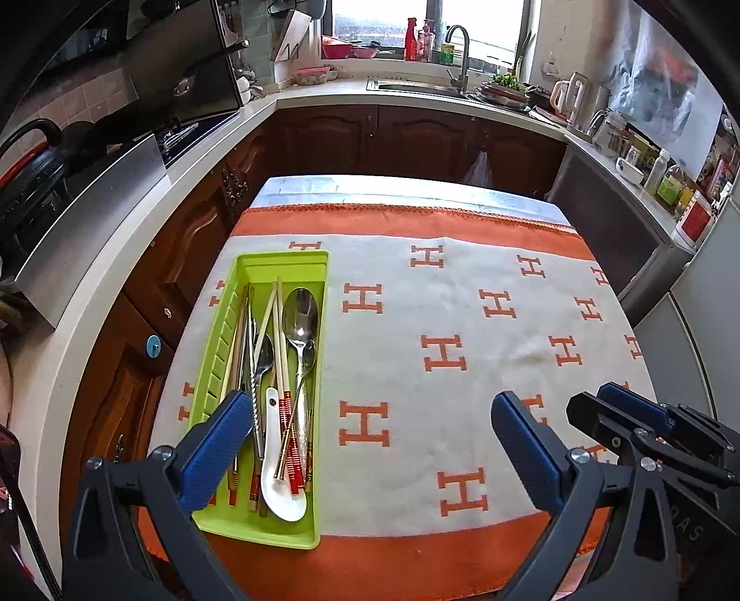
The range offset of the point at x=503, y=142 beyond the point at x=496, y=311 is 19.3 inches.
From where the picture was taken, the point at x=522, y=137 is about 31.4 inches away.
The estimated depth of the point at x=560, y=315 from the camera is 13.2 inches.
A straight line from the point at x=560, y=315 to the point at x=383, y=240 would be 11.1 inches long.
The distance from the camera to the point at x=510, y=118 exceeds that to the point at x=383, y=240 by 13.3 inches.
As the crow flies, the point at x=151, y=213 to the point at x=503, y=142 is 42.8 inches.
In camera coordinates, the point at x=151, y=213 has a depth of 12.2 inches.
